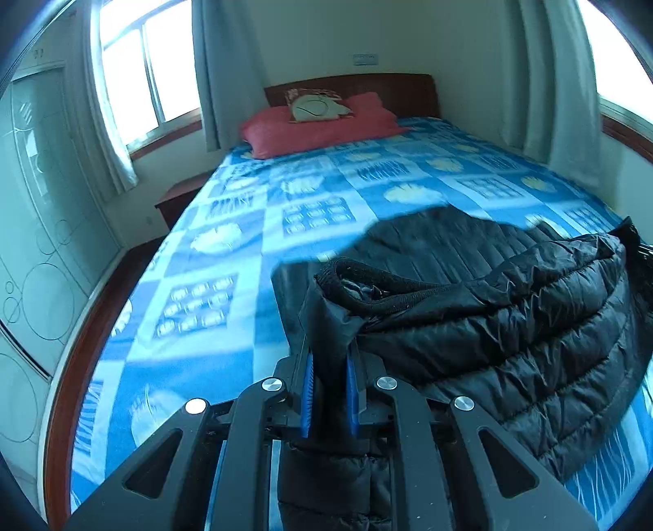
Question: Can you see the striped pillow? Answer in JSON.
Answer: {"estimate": false}

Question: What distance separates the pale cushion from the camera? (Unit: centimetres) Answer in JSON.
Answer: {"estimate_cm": 109.0}

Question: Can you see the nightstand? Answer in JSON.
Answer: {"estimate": true}

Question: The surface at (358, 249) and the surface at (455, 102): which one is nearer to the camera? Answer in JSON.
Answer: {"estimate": "surface at (358, 249)"}

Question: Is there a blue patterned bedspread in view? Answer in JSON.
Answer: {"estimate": true}

